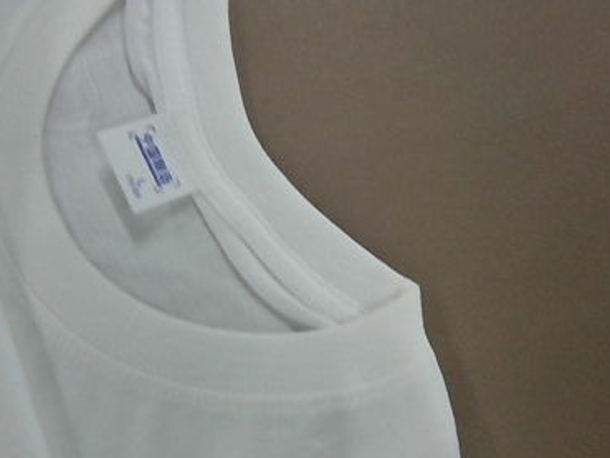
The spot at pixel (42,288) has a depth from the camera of 0.26 m.
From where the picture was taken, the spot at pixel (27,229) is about 0.26 m away.
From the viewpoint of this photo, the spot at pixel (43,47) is 0.28 m away.
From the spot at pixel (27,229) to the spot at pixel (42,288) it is 0.02 m.
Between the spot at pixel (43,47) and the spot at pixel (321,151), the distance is 0.11 m.
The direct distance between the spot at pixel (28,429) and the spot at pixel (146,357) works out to 0.04 m.
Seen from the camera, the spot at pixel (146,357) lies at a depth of 0.25 m.
